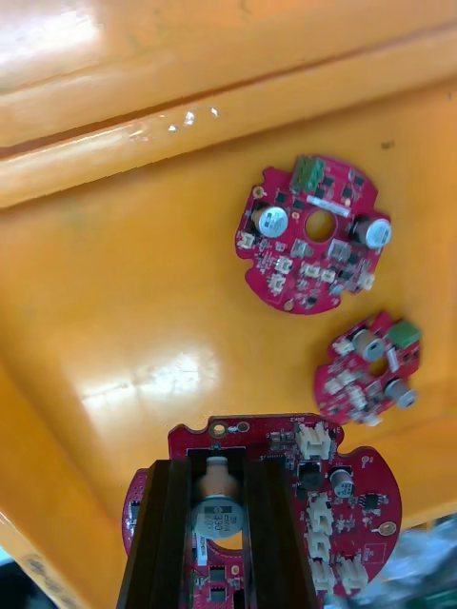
Operator: Give an estimate of the distance between the circuit board at x=290, y=271 and the silver-topped capacitor at x=400, y=392. Answer in cm. No need to be exact.
Robot: roughly 14 cm
Operator: Is the breadth of the silver-topped capacitor at x=400, y=392 smaller than 2.7 cm?
Robot: yes
